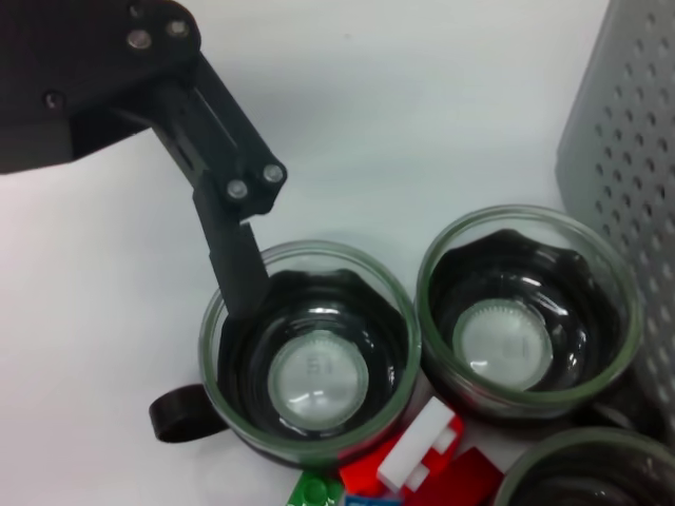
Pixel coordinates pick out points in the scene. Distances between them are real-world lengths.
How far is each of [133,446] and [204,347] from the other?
57mm

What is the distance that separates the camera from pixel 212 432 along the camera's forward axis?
23.5cm

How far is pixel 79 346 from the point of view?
26.1cm

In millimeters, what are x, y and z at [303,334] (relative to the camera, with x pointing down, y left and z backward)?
(32, 17, -259)

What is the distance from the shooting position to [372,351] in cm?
25.1

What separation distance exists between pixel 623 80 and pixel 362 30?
17.3 cm

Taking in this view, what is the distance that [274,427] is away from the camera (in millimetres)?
240

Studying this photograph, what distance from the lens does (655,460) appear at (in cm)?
19.8

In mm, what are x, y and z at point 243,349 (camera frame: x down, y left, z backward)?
(35, 38, -240)

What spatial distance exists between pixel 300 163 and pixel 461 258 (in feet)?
0.320

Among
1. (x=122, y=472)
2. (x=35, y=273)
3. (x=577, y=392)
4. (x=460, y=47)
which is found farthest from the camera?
(x=460, y=47)

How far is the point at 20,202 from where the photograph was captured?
0.966 ft

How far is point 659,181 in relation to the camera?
0.191 m

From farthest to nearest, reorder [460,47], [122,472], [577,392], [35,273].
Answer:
[460,47]
[35,273]
[122,472]
[577,392]

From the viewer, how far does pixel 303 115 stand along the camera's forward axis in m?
0.315

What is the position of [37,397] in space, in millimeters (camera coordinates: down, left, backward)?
(55, 119, -251)

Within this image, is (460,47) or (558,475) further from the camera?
(460,47)

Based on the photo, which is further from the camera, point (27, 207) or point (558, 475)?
point (27, 207)

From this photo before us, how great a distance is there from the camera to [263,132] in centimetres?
31.1

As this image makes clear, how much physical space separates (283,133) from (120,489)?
0.561 ft

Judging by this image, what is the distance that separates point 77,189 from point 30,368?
86 mm

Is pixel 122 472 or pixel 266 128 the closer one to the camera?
pixel 122 472

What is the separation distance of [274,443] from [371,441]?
32mm
